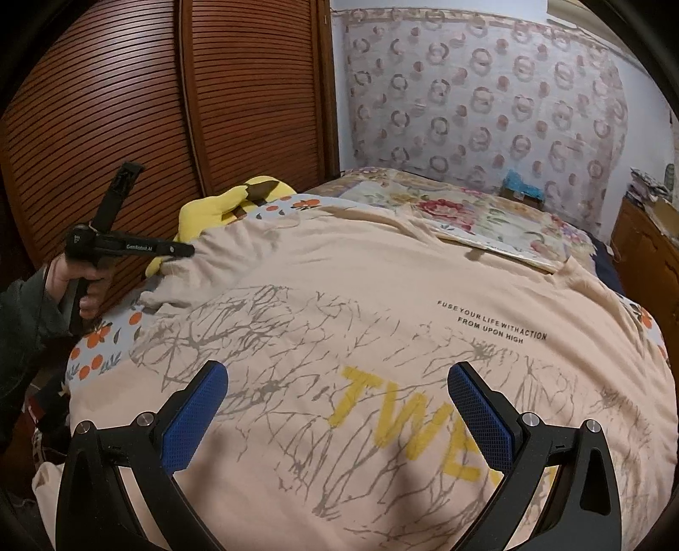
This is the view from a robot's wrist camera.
From where the picture was taken, the shirt at pixel (x=382, y=331) is about 214mm away.
The spot at (x=176, y=185) lies at roughly 702mm from the camera.
In this image, the depth of the spot at (x=303, y=327) is roughly 224mm.
